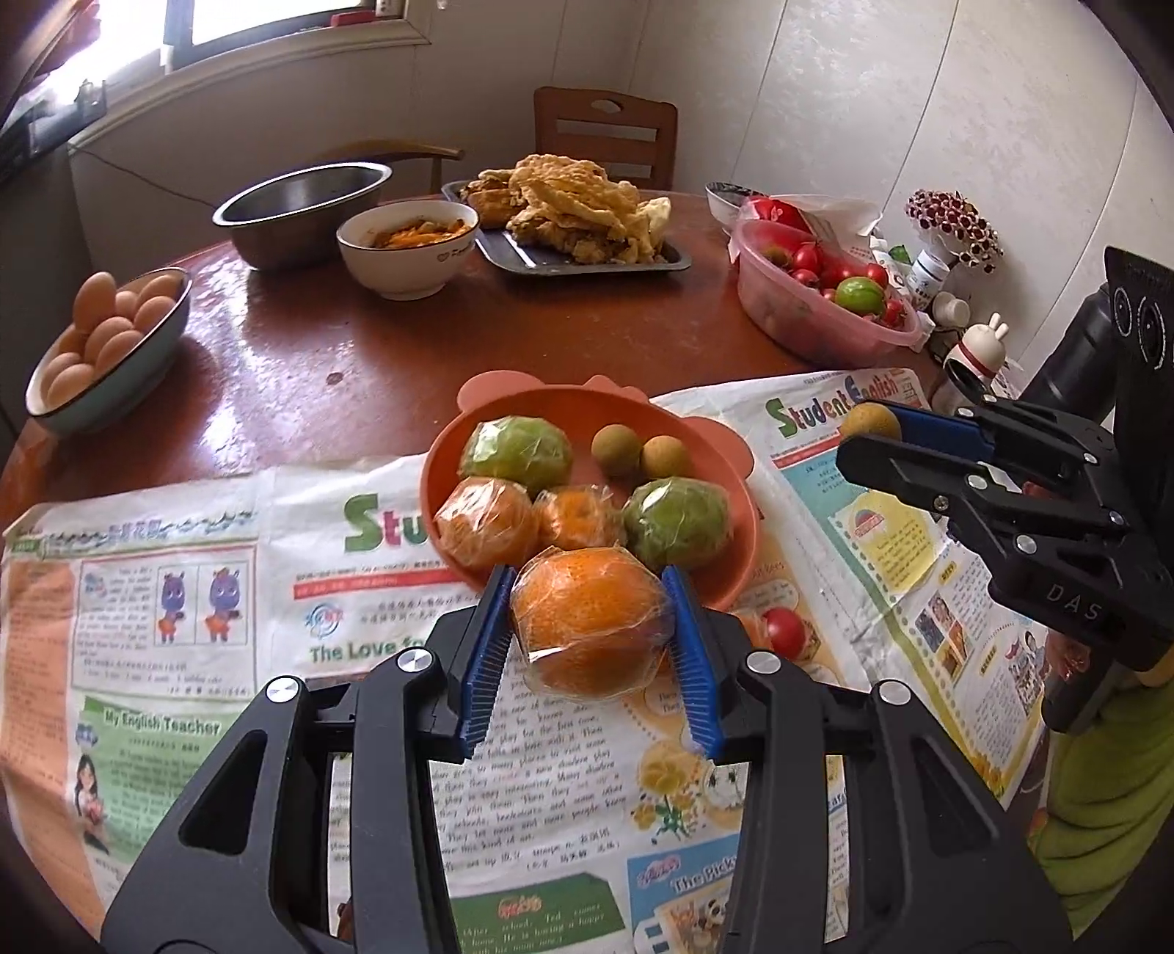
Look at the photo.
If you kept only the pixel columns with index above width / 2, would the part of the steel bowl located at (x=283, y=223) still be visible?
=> No.
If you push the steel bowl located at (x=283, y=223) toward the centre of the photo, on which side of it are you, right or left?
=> Left.
